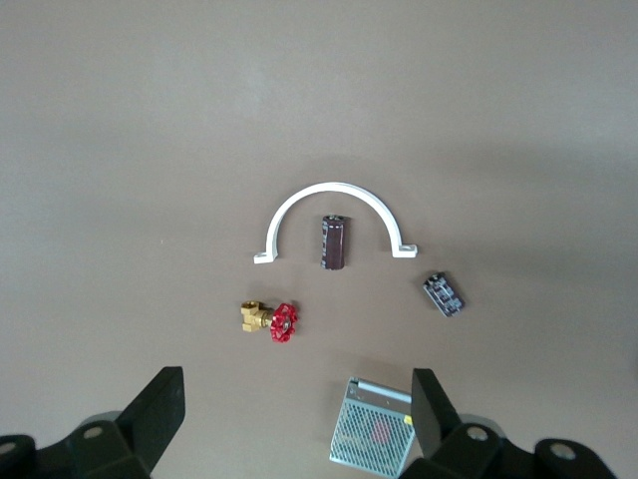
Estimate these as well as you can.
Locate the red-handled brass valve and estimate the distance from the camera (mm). <274, 319>, 484 mm
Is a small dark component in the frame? Yes.
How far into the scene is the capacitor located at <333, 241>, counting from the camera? 459 mm.
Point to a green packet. I can't find the green packet in this picture.
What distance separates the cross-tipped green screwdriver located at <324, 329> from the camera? I'd need a view that shows the cross-tipped green screwdriver, and this one doesn't.
